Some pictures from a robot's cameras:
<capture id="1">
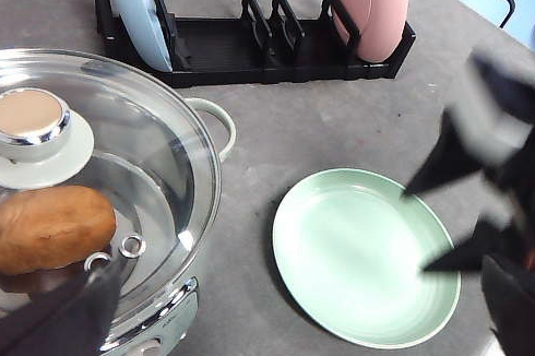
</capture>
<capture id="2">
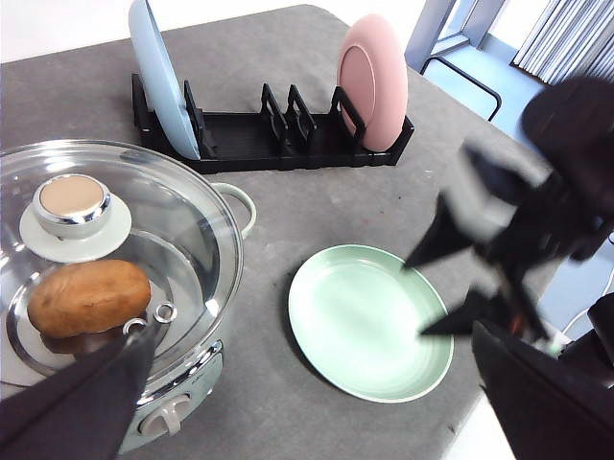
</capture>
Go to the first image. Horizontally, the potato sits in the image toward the left.
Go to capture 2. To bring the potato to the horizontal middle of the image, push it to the right.
